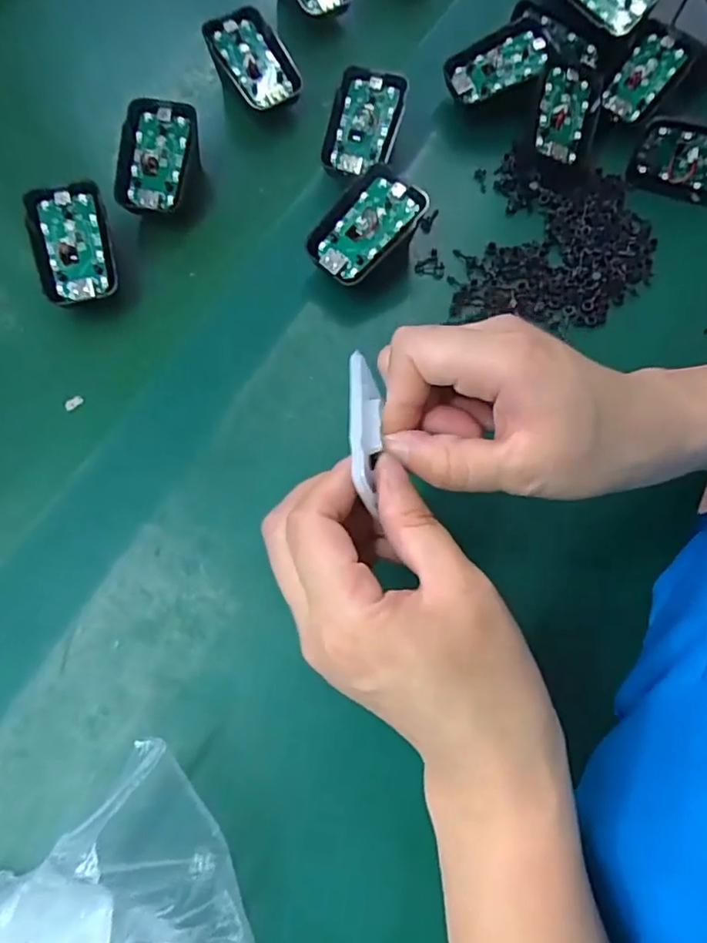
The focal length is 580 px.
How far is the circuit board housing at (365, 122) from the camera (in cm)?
36.4
